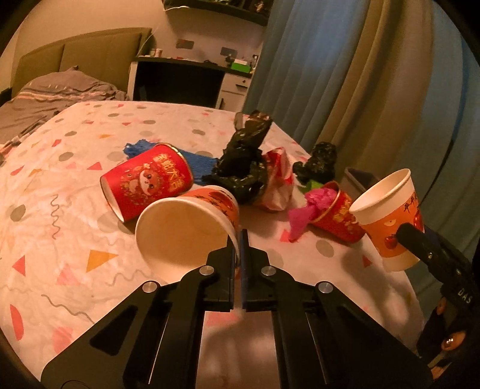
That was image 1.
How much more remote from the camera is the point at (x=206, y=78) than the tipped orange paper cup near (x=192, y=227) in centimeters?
108 cm

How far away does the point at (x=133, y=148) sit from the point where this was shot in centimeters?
25 cm

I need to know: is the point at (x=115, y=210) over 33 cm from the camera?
no

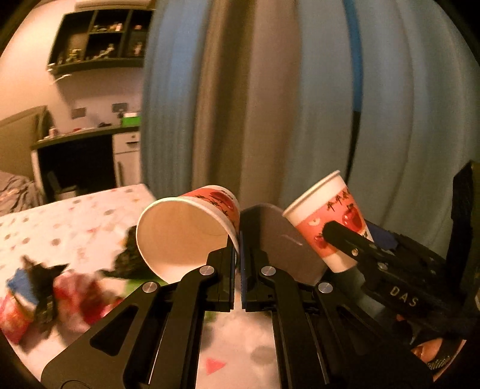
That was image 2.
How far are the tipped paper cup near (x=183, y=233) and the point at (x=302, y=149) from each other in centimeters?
34 cm

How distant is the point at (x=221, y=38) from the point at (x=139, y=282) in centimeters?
55 cm

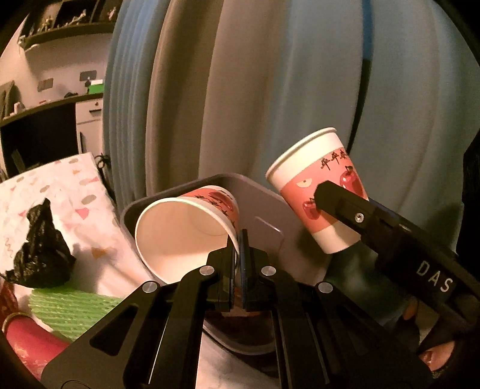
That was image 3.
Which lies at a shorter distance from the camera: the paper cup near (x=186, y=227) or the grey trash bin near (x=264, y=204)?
the paper cup

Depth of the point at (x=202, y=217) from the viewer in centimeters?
15 cm

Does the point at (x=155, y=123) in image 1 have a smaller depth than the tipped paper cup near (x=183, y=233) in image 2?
no

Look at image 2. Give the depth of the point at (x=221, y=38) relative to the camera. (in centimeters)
34 cm

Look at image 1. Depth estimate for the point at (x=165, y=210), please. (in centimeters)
12 cm

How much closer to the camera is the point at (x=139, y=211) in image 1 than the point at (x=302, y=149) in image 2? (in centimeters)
24 cm

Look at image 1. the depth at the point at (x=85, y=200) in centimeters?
16 cm

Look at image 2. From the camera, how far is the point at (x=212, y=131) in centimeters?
45 cm

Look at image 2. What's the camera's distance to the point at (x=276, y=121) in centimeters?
39 cm

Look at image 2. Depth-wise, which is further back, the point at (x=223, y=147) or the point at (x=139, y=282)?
the point at (x=223, y=147)

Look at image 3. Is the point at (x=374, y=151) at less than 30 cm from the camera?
yes

